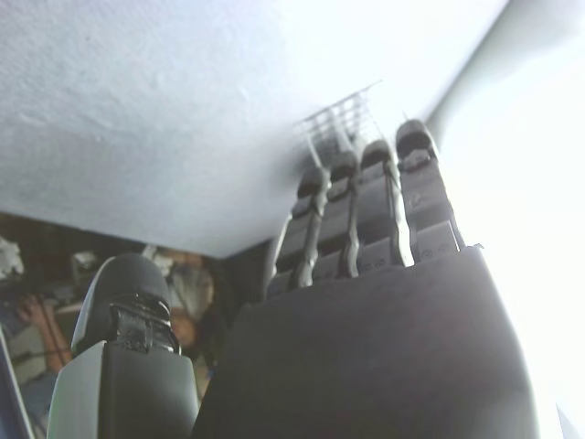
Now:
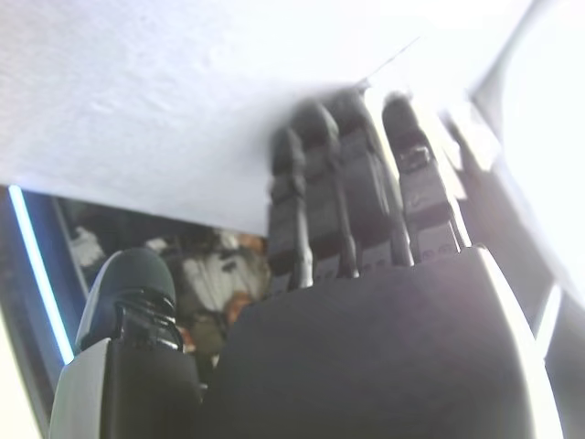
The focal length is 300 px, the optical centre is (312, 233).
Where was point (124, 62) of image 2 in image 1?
[61, 77]
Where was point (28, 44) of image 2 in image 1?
out of view
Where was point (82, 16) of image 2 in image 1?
[17, 29]
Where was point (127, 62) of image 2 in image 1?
[64, 77]
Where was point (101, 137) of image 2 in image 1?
[28, 148]
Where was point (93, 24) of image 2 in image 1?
[29, 37]
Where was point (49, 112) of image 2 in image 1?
out of view
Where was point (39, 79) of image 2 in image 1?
out of view
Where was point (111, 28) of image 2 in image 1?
[48, 43]
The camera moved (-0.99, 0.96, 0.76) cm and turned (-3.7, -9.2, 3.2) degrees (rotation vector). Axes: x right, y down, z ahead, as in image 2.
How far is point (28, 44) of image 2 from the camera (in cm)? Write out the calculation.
Same point in image 1: out of view, so can't triangulate
Depth by eye ≈ 16.4 cm
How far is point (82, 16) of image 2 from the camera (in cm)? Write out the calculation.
Same point in image 1: (17, 29)
Lens distortion: too large to triangulate
Depth by eye ≈ 16.6 cm
